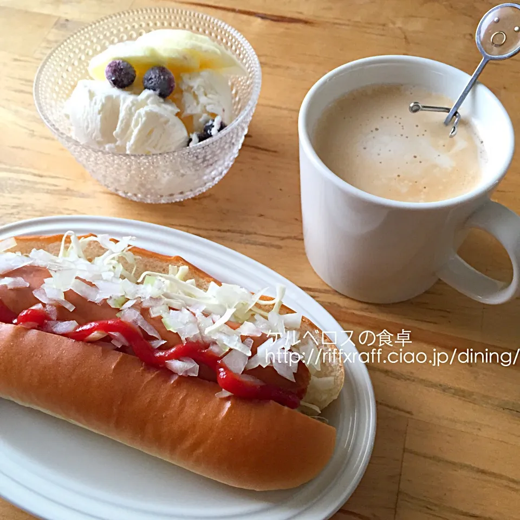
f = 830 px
**How far into the scene is the blueberry near (159, 81), counting from the camera? No need to be exact. Tell me briefly.**
Roughly 354 millimeters from the viewpoint.

**Say how far the blueberry near (159, 81) is from the clear glass bowl near (152, 167). No need to be exact. Tell me briefly.**
approx 37 millimeters

**Calculate the distance from the hot dog bun near (202, 283) to the spot at pixel (50, 148). No need to be exact. Tell me briefly.**
Somewhere around 113 millimeters.

**Kindly provide the distance between the dessert in bowl near (143, 110) and the spot at pixel (173, 221). No need to be exact. Tell me briefly.**
Roughly 54 millimeters in a straight line.

**How far back from the lens is the clear glass bowl near (152, 167)? No need to be exact. Answer in a sentence.**
It's 353 millimeters away.

**How far would I have to move to get from the spot at pixel (90, 137) to the spot at pixel (404, 398) in a straight line? No need to be exact. Tell me briefly.**
Around 172 millimeters, point to point.

**Let me know the depth of the hot dog bun near (202, 283). No need to be exact. Tell me briefly.**
About 346 millimeters from the camera.

